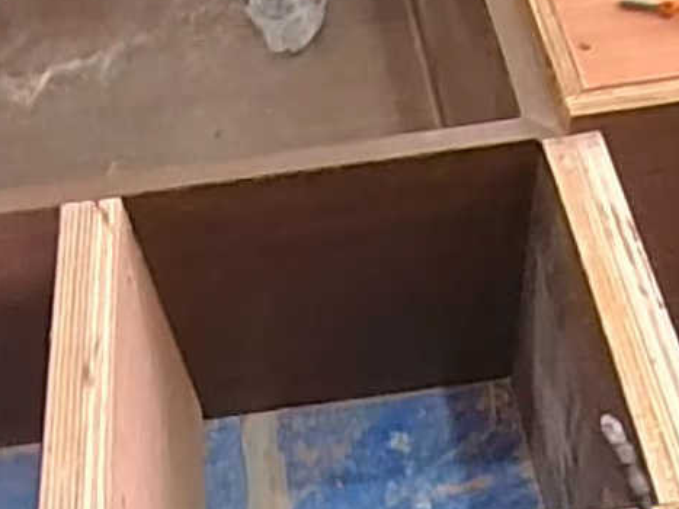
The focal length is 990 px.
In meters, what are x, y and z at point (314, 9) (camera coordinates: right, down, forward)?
(-0.029, -0.289, 1.163)

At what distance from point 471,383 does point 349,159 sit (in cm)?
32.6

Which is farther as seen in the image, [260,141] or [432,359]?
[260,141]

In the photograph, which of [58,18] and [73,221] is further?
[58,18]

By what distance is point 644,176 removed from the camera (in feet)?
2.19

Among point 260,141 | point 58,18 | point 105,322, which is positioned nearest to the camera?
point 105,322

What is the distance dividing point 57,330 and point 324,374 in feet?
1.13

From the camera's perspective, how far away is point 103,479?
54.1 cm

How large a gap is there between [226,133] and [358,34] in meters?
0.20

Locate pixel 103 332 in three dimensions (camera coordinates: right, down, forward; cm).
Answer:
(-14.3, 4.7, 59.8)

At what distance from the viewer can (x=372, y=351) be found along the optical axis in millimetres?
882

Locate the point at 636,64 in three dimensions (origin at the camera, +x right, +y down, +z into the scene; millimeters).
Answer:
(201, -128, 669)

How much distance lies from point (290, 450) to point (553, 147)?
0.39m

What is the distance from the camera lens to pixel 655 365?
55.4cm

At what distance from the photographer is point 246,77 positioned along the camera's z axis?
113.0cm

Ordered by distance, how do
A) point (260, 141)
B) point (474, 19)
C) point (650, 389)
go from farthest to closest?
point (260, 141) > point (474, 19) > point (650, 389)

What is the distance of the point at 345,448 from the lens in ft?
2.90

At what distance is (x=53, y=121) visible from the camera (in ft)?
3.63

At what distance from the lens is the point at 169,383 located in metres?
0.75

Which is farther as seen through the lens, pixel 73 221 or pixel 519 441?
pixel 519 441

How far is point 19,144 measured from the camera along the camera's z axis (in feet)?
3.56

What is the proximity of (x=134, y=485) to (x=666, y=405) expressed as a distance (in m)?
0.31

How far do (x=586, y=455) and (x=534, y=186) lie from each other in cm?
18.8
